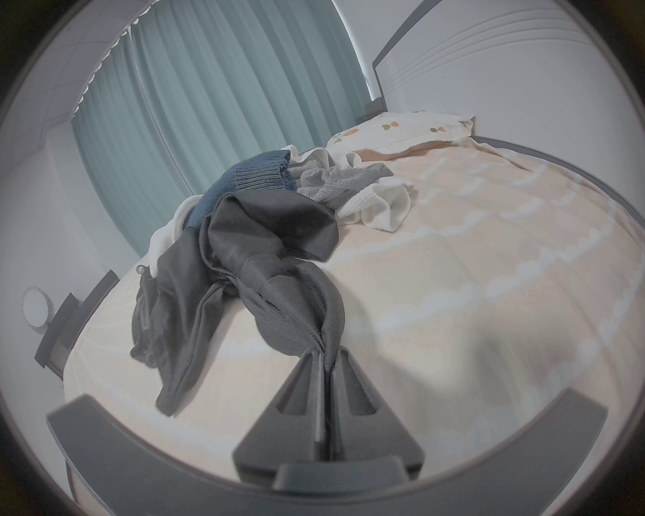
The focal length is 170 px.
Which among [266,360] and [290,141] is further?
[290,141]

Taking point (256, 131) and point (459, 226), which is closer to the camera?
point (459, 226)

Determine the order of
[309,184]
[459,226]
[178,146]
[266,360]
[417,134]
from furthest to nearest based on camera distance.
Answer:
[178,146]
[417,134]
[309,184]
[459,226]
[266,360]

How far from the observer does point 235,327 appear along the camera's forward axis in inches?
5.92

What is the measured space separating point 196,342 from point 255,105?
5.007 ft

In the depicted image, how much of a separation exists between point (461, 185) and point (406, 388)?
0.262 meters

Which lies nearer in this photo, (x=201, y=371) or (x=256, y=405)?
(x=256, y=405)

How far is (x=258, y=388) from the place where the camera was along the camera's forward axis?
0.318ft

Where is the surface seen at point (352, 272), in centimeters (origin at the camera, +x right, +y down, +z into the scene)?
(2.8, 1.3, 15.3)

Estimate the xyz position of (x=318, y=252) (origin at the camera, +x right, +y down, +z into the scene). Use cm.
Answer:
(-0.3, -0.6, 17.3)

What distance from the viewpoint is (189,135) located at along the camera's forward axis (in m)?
1.052

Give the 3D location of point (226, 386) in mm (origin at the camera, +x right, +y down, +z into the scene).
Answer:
(-72, 97, 103)

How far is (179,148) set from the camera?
110.7 cm

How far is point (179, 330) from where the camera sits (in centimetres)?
14.3

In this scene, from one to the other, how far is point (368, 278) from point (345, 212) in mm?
93

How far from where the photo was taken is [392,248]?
157 millimetres

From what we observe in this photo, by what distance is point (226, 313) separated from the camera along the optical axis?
0.556 feet

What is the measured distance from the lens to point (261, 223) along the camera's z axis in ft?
0.525

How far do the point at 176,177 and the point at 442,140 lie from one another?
199.0cm

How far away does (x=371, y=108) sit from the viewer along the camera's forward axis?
917 mm

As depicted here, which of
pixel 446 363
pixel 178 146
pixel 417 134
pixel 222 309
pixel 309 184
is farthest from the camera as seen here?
pixel 178 146

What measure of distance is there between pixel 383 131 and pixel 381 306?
0.463m

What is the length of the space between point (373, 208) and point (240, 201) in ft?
0.436
